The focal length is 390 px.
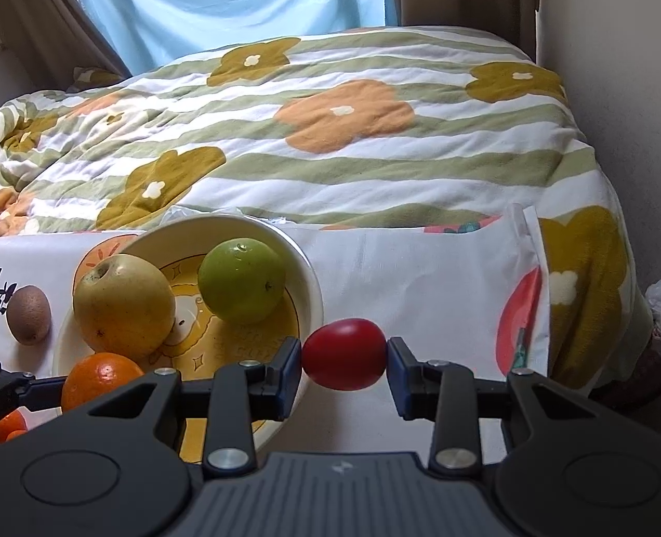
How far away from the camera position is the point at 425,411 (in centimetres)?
9.7

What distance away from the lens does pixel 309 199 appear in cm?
60.4

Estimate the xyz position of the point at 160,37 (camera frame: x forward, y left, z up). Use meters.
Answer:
(1.322, 0.735, 0.975)

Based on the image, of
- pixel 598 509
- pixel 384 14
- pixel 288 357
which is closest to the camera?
pixel 598 509

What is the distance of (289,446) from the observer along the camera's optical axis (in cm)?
20.1

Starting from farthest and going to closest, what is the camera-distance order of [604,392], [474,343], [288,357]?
[604,392]
[474,343]
[288,357]

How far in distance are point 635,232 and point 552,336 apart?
1.543 feet

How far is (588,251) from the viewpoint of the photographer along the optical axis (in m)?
0.42

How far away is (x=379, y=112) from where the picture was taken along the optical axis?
0.72 m

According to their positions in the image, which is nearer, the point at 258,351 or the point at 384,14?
the point at 258,351

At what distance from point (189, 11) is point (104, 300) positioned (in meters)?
1.53

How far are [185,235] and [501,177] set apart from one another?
0.47 meters

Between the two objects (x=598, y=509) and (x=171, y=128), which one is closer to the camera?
(x=598, y=509)

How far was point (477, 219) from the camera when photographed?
0.50 meters

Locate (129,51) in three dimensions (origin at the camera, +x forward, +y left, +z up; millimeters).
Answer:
(1366, 911, 963)

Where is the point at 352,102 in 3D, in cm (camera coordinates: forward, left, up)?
(76.0, -4.4, 34.7)

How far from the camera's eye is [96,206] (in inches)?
29.25

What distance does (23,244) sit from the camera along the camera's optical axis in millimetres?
381

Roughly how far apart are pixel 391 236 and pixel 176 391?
22.1 cm

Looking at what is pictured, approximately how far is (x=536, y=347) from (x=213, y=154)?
2.299ft

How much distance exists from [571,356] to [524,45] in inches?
43.02

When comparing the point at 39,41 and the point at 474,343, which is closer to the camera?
the point at 474,343

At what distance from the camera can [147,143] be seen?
0.85 metres
